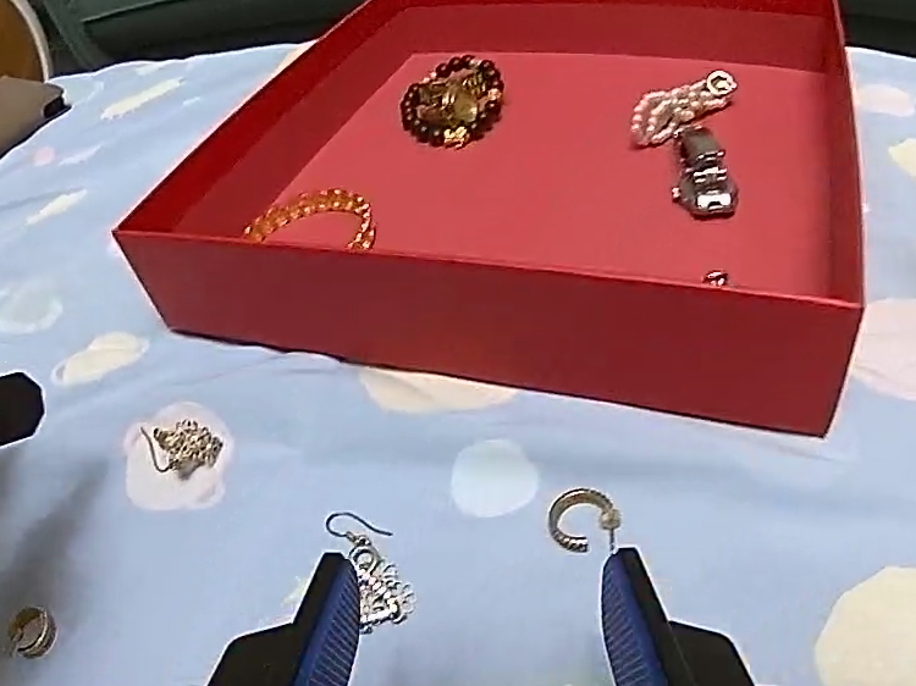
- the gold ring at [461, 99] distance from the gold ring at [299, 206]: 9.3 cm
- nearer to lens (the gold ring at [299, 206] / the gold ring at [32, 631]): The gold ring at [32, 631]
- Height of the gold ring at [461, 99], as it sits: 1.6 cm
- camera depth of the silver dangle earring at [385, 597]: 18.9 cm
